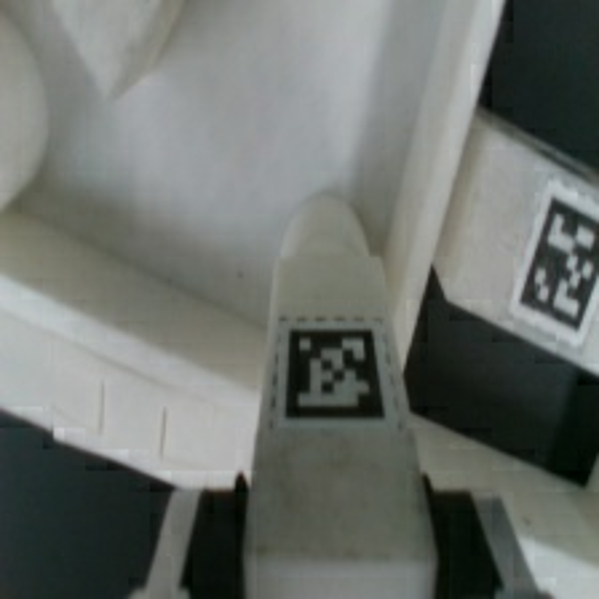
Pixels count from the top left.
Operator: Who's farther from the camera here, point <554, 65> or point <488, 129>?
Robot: Point <554, 65> is further.
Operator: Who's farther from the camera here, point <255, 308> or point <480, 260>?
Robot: Point <255, 308> is further.
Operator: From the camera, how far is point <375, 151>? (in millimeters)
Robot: That's 142 mm.
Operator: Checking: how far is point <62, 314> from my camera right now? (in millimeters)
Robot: About 134 mm.
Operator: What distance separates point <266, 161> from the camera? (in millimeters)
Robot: The depth is 144 mm.
